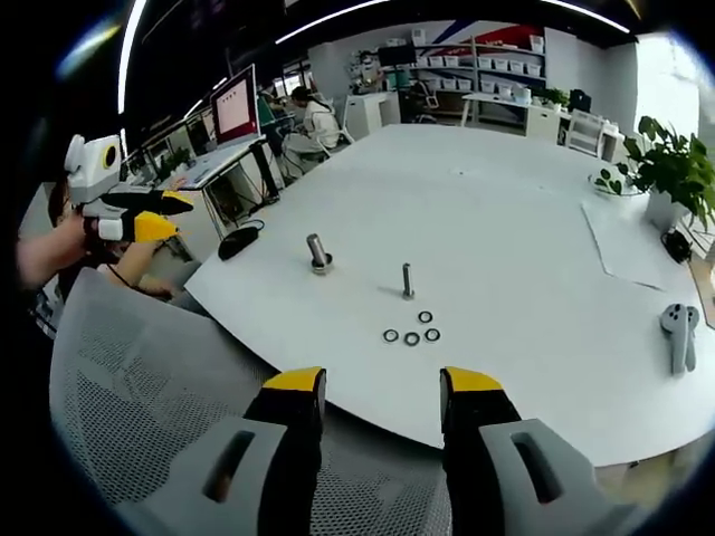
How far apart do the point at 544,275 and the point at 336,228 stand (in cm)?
39.3

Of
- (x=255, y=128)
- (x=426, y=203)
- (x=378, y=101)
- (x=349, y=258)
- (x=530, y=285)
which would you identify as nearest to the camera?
(x=530, y=285)

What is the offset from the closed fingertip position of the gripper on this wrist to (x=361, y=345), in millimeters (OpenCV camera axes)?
(-23, 43, 152)

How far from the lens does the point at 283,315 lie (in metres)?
0.33

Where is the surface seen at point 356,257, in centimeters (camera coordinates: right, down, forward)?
(-2.4, -1.6, 39.5)

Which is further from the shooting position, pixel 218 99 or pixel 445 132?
pixel 445 132

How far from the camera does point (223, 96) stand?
0.58 meters

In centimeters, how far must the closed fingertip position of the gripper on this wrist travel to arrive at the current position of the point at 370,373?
14.2

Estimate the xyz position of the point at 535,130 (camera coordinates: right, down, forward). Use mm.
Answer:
(2225, -1850, 2179)

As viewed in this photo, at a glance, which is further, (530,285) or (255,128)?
(255,128)

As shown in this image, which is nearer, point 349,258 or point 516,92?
point 349,258

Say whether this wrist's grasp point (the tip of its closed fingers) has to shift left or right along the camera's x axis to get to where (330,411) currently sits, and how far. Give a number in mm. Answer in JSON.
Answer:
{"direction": "left", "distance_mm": 58}

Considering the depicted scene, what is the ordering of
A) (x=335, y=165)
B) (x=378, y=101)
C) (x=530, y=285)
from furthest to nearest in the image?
(x=378, y=101) > (x=335, y=165) > (x=530, y=285)

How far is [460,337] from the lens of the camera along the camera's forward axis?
10.32 inches

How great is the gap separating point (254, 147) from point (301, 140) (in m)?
2.06

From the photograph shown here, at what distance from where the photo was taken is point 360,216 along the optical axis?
48.2cm

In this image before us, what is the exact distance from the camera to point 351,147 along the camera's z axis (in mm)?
874

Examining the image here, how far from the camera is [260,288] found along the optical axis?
0.38 metres

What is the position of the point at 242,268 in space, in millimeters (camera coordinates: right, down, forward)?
(-264, 4, 433)

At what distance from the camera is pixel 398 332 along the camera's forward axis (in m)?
0.28

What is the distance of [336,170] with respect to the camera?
2.308ft

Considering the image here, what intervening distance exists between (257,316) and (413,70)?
601.6cm

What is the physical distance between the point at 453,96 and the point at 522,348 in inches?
224.35

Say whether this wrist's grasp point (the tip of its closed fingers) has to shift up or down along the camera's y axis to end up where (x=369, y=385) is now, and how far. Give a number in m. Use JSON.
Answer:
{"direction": "down", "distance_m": 0.079}

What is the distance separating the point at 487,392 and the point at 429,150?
79.8cm

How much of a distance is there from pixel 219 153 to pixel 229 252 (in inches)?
19.41

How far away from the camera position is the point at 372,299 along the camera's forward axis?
0.33 metres
